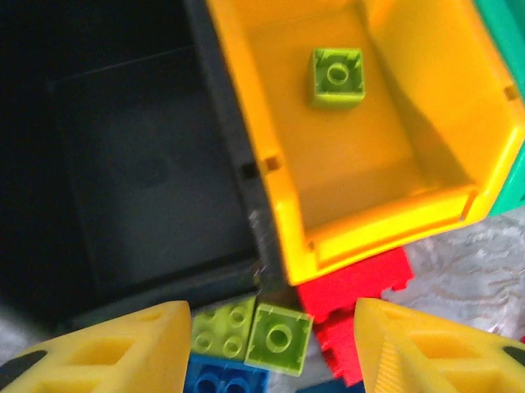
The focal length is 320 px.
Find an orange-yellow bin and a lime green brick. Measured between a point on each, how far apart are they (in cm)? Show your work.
Orange-yellow bin: at (408, 165), depth ~ 21.5 cm
Lime green brick: at (280, 336), depth ~ 18.0 cm
Offset across the image ~ 13.2 cm
Depth offset = 21.5 - 18.0 = 3.5 cm
Total distance = sqrt(offset across the image**2 + depth offset**2) = sqrt(13.2**2 + 3.5**2) = 13.7 cm
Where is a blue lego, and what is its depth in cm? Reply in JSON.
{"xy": [210, 374], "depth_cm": 17.4}
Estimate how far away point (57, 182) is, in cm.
18.5
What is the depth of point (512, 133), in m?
0.144
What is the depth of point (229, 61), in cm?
13.8
